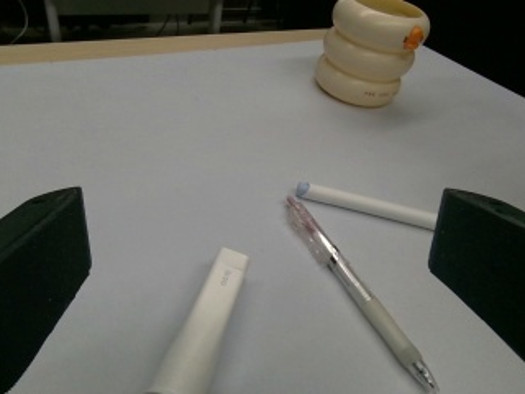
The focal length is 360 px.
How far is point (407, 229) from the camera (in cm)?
27.7
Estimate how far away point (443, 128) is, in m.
0.413
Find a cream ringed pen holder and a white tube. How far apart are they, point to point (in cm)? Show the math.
Cream ringed pen holder: at (378, 33), depth: about 35.1 cm
White tube: at (184, 375), depth: about 15.1 cm
Gap in the image plane: about 29.0 cm
Depth gap = 35.1 - 15.1 = 20.0 cm
Distance = sqrt(gap in the image plane^2 + depth gap^2) = sqrt(29.0^2 + 20.0^2) = 35.2 cm
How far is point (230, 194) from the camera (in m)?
0.272
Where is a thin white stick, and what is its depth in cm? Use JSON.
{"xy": [396, 212], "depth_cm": 27.4}
